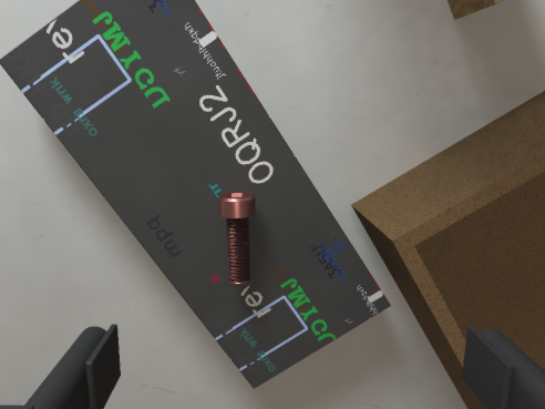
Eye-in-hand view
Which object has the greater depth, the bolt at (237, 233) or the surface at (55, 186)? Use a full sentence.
Of the bolt at (237, 233) and the surface at (55, 186), the more distant from the viewpoint is the surface at (55, 186).

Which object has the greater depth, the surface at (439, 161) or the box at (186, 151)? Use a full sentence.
Of the surface at (439, 161) and the box at (186, 151), the more distant from the viewpoint is the surface at (439, 161).

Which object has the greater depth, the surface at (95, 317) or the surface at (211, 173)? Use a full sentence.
Of the surface at (95, 317) and the surface at (211, 173), the more distant from the viewpoint is the surface at (95, 317).

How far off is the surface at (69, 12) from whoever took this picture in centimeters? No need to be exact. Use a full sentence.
From the viewpoint of this photo, the surface at (69, 12) is 18 centimeters away.

